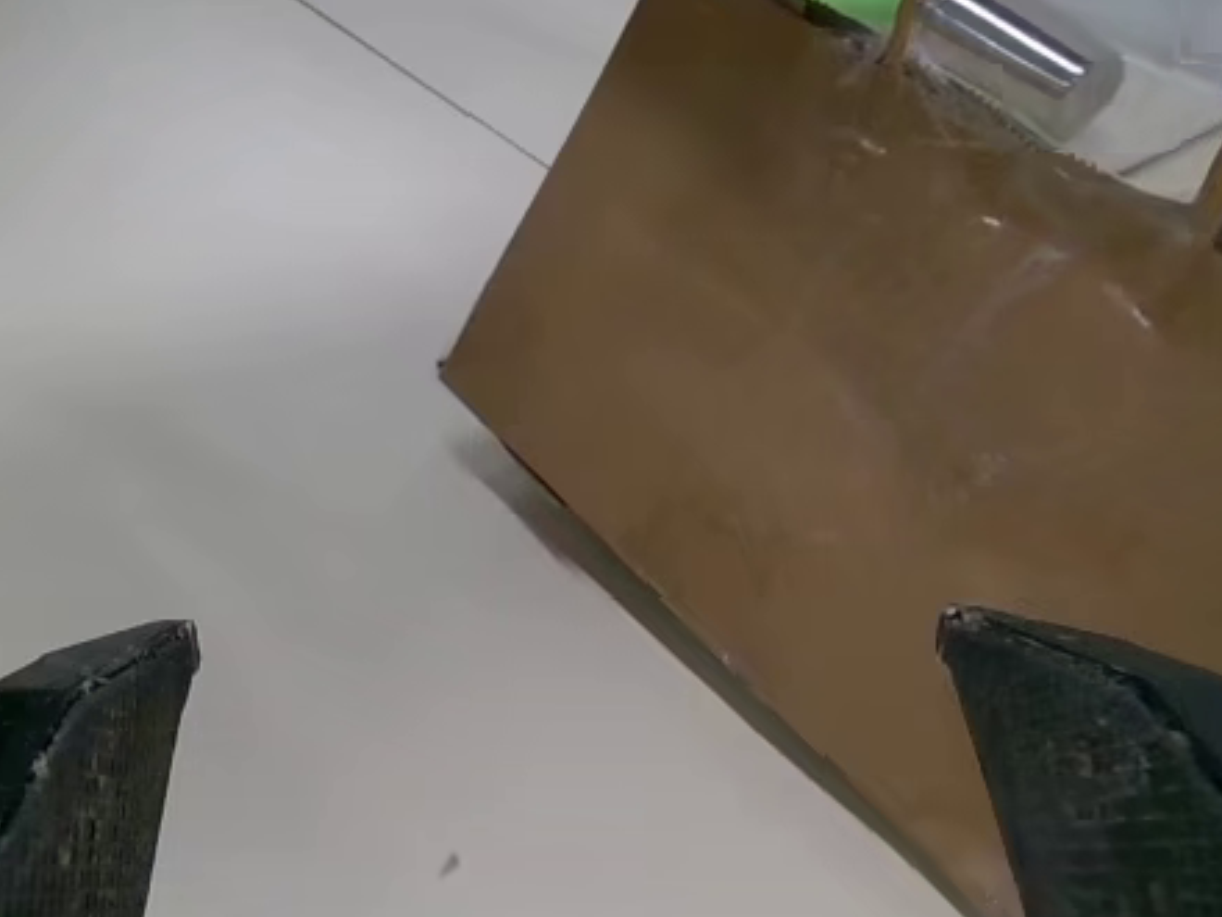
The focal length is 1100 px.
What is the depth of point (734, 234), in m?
0.245
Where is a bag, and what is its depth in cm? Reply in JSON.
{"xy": [867, 365], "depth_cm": 23.1}
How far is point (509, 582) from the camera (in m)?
0.291
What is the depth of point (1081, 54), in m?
0.501
